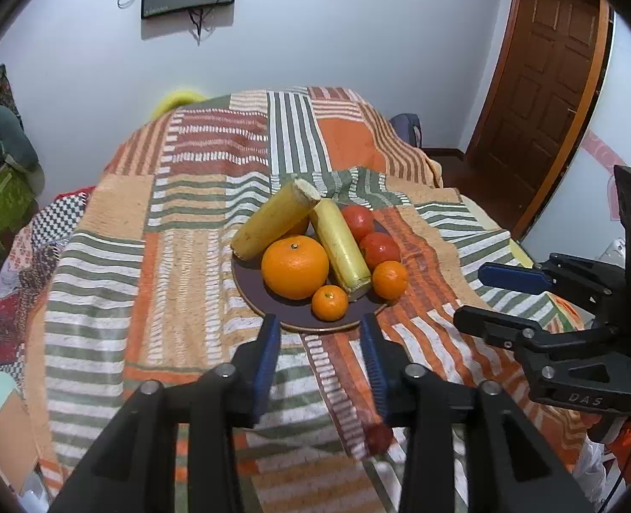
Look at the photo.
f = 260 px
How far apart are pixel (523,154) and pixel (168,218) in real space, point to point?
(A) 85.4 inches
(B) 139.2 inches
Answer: A
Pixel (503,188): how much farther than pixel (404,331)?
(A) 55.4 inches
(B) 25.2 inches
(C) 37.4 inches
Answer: A
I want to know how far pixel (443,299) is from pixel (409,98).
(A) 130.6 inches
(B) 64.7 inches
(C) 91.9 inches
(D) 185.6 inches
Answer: B
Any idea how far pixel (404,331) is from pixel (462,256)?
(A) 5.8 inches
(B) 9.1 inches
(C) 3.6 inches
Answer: A
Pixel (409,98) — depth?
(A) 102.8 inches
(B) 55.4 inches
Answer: B
